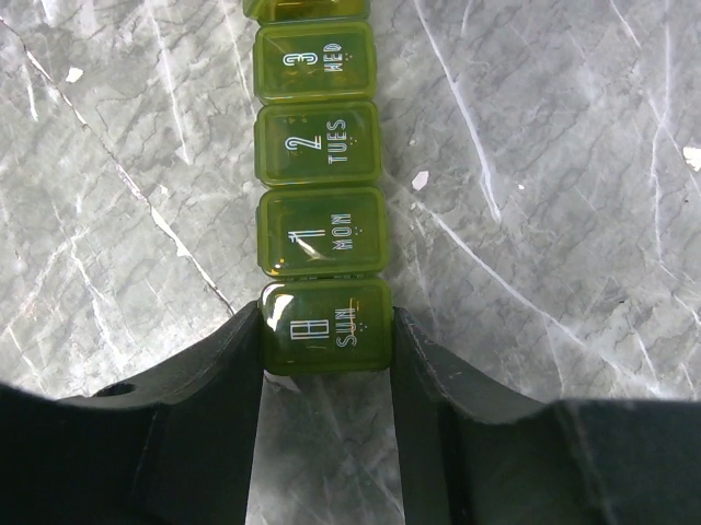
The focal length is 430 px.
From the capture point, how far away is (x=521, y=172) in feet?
0.53

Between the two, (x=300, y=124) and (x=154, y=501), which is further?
(x=300, y=124)

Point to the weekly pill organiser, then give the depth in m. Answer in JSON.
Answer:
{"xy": [320, 153], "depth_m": 0.138}

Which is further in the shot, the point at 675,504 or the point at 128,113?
the point at 128,113

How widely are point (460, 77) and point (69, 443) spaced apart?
17.2cm

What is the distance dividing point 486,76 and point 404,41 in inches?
1.40

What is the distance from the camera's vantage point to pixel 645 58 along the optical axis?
0.555ft

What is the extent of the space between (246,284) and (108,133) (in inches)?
3.18

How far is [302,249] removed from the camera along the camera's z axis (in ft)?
0.44

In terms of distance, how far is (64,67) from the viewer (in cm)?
16.8

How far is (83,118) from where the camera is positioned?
165mm

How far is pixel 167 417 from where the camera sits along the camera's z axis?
51mm

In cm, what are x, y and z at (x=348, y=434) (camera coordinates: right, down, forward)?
(0.0, 5.9, 14.8)

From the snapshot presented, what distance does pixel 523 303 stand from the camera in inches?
6.11

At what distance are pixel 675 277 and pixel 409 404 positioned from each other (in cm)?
14.3

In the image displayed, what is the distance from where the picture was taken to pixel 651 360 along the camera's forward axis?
0.500ft

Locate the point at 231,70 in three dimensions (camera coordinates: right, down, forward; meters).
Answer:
(-0.046, -0.077, 0.168)

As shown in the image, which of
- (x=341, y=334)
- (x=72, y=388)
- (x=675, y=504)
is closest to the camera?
(x=675, y=504)
